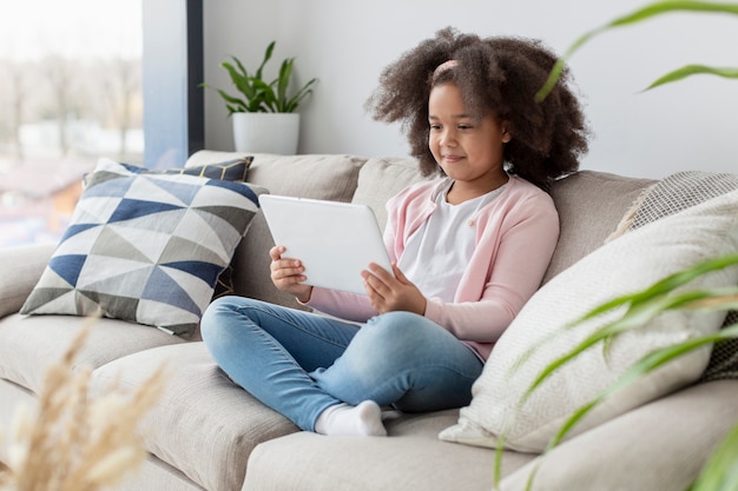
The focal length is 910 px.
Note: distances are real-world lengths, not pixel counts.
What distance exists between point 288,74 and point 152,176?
2.83ft

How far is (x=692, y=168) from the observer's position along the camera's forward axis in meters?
2.05

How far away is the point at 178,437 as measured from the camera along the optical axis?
1681mm

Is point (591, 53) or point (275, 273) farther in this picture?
point (591, 53)

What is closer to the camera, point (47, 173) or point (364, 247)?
point (364, 247)

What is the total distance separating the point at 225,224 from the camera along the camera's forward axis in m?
2.38

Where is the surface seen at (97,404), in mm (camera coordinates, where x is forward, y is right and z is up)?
(600, -178, -104)

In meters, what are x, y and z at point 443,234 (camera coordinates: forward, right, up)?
(1.92, 0.16, 0.02)

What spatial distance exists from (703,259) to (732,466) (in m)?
0.66

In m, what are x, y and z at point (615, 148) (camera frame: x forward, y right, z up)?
(2.23, 0.60, 0.24)

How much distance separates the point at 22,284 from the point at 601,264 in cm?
165

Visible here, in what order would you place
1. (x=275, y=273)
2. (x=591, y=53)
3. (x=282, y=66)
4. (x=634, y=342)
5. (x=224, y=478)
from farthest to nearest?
(x=282, y=66) > (x=591, y=53) > (x=275, y=273) > (x=224, y=478) > (x=634, y=342)

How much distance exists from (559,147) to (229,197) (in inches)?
36.1

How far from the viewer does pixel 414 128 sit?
82.7 inches

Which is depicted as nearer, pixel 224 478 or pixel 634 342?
pixel 634 342

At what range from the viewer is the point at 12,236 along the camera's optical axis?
3285 millimetres

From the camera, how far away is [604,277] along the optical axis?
1287 millimetres

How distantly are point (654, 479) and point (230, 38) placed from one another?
2.82 meters

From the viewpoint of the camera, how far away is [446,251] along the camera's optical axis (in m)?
1.90

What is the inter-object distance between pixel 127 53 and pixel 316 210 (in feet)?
6.58

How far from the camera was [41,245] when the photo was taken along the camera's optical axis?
258cm

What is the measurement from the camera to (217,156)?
2.87 meters

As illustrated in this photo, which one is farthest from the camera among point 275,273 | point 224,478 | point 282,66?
point 282,66
